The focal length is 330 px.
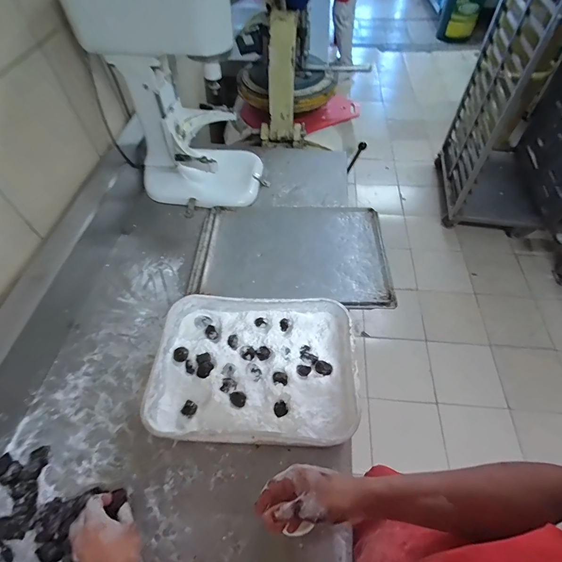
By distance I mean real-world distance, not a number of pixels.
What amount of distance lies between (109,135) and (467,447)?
1662 mm

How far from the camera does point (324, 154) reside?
46.20 inches

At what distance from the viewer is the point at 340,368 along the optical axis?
26.42 inches

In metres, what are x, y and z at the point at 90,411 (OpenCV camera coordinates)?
(-0.383, 0.262, 0.661)

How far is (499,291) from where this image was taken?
1.717 m

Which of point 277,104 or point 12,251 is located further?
point 277,104

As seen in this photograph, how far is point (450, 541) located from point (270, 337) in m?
0.435

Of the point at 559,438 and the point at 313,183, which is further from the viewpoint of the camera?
the point at 559,438

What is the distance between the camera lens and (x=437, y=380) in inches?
58.24

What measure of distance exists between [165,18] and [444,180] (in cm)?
198.6

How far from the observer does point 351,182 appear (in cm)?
243.9

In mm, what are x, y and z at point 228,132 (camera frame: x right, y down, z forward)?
(-233, -658, 1456)

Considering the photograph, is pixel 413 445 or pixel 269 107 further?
pixel 413 445

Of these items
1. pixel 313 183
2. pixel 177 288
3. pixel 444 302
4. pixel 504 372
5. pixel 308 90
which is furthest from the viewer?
pixel 444 302

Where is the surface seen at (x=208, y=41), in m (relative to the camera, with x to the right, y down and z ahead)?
(-0.154, -0.509, 0.698)

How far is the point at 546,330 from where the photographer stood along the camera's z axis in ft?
5.227

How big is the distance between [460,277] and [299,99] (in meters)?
1.245

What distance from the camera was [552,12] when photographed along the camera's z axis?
1.248 meters

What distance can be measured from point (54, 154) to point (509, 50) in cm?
199.6

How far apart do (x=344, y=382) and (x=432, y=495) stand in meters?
0.291

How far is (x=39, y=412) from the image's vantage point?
0.653 meters

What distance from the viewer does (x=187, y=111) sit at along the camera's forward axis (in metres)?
0.952

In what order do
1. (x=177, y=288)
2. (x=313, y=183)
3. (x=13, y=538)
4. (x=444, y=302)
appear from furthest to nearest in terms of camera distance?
(x=444, y=302)
(x=313, y=183)
(x=177, y=288)
(x=13, y=538)
